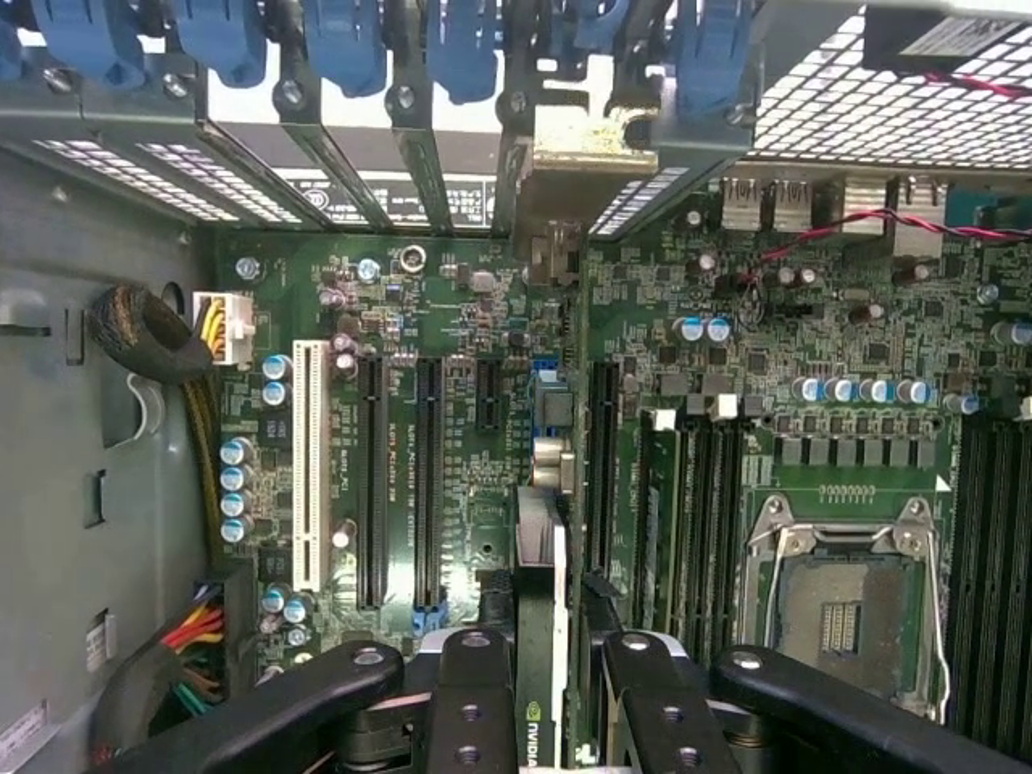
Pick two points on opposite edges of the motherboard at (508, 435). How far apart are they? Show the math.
True size ≈ 27.4 cm
Edge pixels: (223, 414), (960, 469)
Apparent size = sqrt((960 - 223)^2 + (469 - 414)^2) = 739 px
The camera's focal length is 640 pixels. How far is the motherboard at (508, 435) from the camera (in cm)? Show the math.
Distance from the camera = focal length * true size / apparent size = 640 * 27.4 / 739 = 23.7 cm
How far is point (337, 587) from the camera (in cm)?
22.7
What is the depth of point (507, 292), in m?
0.226
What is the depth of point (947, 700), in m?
0.243
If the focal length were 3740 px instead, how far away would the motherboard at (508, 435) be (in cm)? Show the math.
Distance from the camera = focal length * true size / apparent size = 3740 * 27.4 / 739 = 138.7 cm
